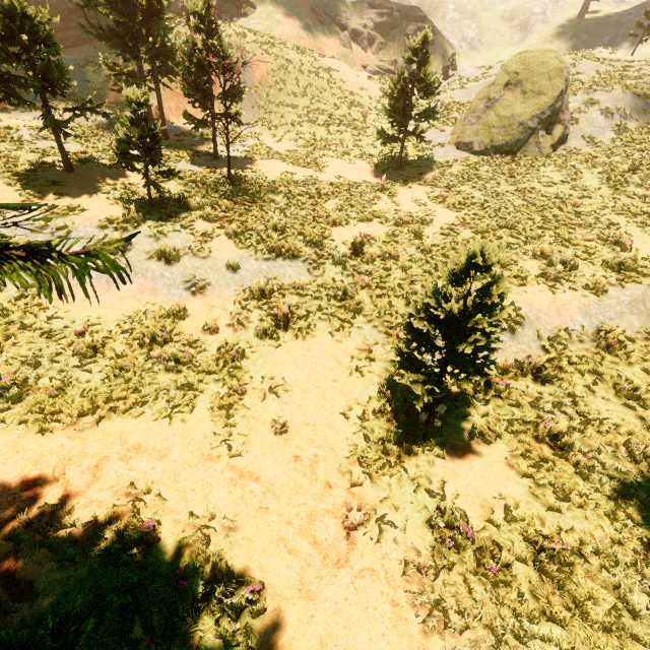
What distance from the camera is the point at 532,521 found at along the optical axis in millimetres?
4996

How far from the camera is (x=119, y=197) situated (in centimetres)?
1182

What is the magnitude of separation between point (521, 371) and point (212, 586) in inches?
281

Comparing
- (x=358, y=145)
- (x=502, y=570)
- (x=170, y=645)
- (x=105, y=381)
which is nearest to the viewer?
(x=170, y=645)

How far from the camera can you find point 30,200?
11.1 meters

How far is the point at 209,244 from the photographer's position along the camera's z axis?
35.2ft

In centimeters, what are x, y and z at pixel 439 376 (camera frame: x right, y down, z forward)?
(220, 99, 625)

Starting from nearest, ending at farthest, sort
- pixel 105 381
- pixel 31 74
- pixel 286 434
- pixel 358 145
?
pixel 286 434
pixel 105 381
pixel 31 74
pixel 358 145

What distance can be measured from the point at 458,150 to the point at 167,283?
1818cm

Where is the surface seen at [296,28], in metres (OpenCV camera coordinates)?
(-2.78, -28.47, 31.25)

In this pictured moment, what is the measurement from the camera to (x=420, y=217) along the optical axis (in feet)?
41.7

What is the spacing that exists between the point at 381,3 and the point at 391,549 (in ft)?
161

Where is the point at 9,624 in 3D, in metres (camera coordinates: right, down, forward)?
(-3.78, 3.58, 3.89)

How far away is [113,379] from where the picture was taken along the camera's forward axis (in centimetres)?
700

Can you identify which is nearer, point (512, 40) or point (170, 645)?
point (170, 645)

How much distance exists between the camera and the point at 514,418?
6.49 m

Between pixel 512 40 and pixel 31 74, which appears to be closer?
pixel 31 74

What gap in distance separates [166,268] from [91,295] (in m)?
2.06

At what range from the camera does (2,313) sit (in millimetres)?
8125

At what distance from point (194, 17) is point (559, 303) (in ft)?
57.5

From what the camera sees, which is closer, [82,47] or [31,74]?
[31,74]

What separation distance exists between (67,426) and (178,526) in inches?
123

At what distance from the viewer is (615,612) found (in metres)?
4.11
